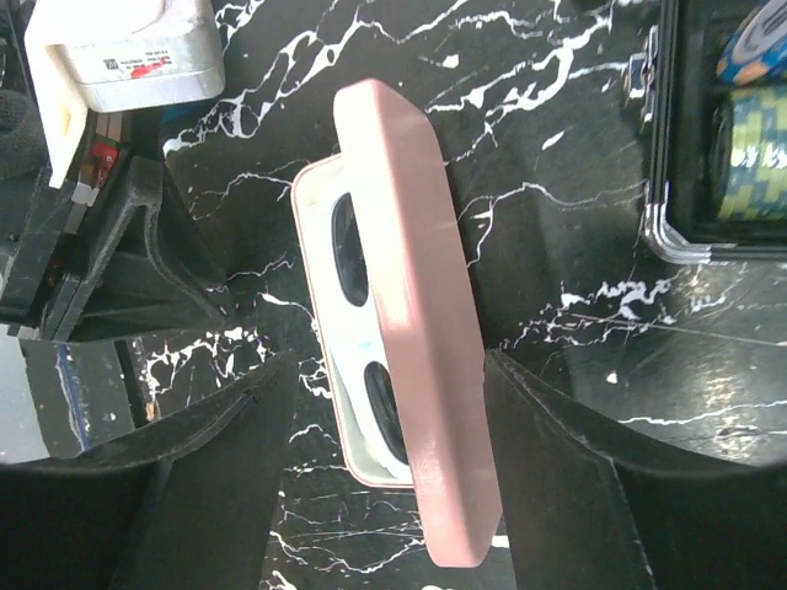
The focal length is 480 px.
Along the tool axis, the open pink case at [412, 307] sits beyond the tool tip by 1.1 cm.
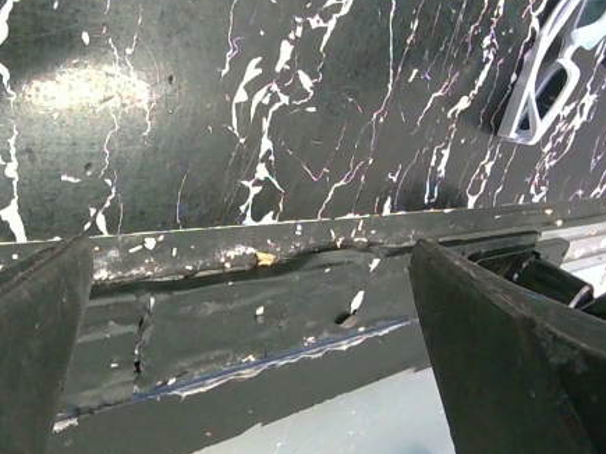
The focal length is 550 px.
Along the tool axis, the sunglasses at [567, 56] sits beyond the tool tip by 23.3 cm.
